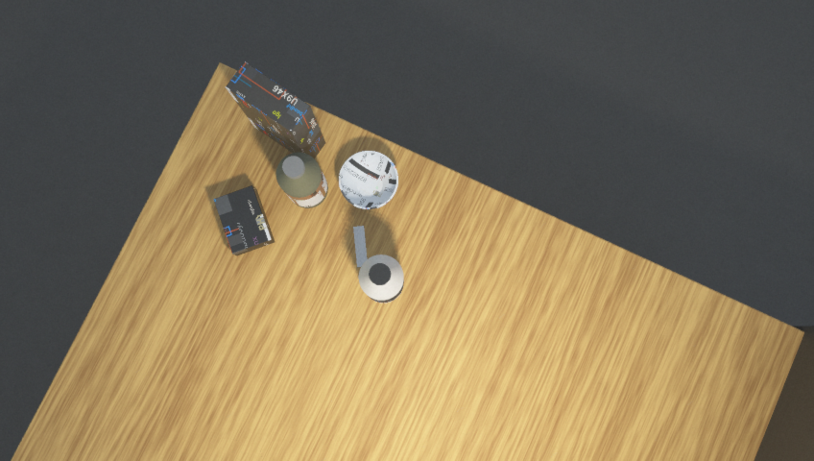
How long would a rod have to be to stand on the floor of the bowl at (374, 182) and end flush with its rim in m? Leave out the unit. 0.04
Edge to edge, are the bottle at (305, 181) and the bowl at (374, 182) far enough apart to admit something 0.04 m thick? No.
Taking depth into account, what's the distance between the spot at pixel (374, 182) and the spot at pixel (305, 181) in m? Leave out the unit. 0.16
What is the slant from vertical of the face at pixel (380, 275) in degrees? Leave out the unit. 90
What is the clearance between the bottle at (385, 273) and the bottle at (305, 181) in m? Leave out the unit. 0.13
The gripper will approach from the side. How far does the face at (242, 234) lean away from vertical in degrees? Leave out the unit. 90
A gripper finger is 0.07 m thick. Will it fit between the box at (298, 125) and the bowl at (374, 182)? No.
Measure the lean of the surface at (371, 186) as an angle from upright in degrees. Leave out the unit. 90
